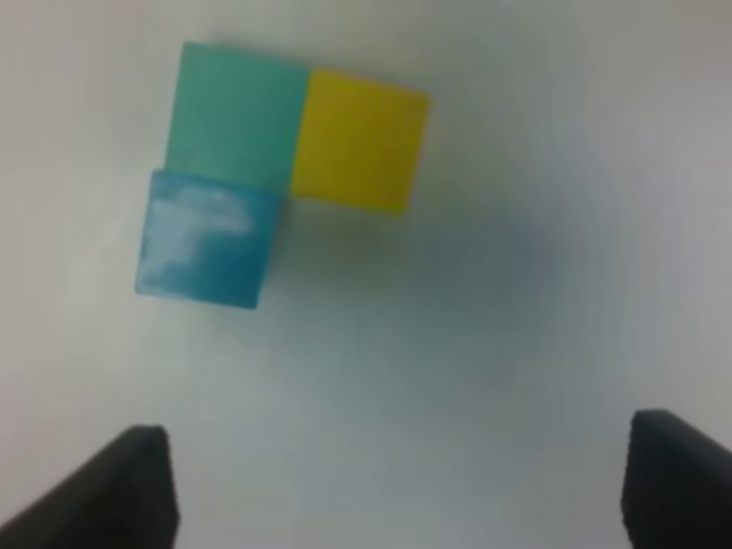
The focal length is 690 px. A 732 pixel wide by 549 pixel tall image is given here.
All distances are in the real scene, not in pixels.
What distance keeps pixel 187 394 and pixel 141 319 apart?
0.035 meters

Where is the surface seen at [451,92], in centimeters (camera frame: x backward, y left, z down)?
(-27.6, -3.3, -7.2)

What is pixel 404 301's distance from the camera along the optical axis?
0.287 metres

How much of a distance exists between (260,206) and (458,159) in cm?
8.9

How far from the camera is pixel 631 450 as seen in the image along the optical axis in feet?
0.381

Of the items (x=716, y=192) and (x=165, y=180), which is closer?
(x=165, y=180)

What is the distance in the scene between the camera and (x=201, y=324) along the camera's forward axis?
27.7 cm

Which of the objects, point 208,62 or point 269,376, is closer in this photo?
point 208,62

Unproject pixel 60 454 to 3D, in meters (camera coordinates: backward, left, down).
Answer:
(-0.276, 0.121, 0.070)

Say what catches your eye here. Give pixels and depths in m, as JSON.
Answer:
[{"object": "teal-green cube", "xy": [238, 109], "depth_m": 0.234}, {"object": "sky-blue cube", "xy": [207, 238], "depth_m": 0.235}, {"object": "yellow cube", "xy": [360, 140], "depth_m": 0.241}]

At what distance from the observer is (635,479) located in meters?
0.114

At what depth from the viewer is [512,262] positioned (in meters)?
0.291

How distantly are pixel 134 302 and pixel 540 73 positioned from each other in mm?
184

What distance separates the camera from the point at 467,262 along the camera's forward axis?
11.34 inches

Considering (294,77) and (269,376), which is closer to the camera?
(294,77)

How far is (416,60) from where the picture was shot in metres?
0.272

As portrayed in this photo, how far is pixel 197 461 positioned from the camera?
0.283m

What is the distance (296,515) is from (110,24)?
0.205m
